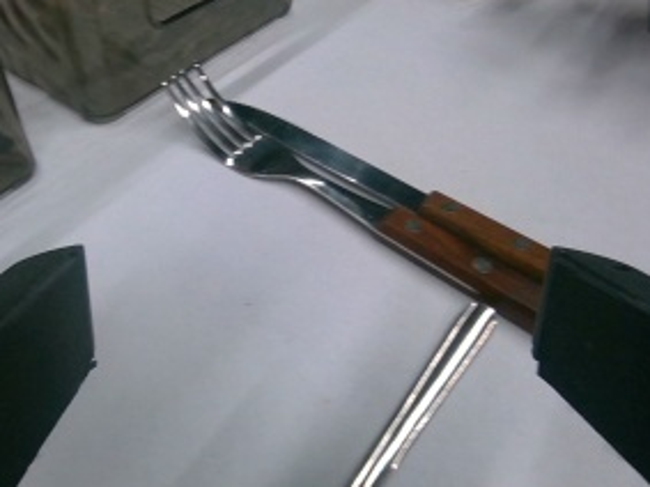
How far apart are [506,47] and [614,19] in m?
0.100

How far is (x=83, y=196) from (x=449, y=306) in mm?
137

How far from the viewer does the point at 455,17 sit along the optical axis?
0.316m

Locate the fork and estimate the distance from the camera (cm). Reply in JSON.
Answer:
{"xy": [262, 155], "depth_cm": 20.2}

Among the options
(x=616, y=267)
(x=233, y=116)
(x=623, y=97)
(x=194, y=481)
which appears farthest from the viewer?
(x=623, y=97)

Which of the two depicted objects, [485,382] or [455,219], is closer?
[485,382]

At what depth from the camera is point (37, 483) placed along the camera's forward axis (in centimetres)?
11.7

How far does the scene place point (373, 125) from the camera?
9.16 inches

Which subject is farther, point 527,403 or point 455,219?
point 455,219

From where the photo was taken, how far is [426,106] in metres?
0.248

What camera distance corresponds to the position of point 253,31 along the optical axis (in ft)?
0.883

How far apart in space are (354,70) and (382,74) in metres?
0.015

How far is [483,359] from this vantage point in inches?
6.47

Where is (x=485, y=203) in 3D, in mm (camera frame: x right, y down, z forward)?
(64, -17, 211)

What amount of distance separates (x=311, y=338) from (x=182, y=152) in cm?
9.7

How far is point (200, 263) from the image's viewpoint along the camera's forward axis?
16.8 cm

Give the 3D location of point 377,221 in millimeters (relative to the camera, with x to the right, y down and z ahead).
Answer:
(19, -8, 187)

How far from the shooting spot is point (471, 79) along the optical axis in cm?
27.1
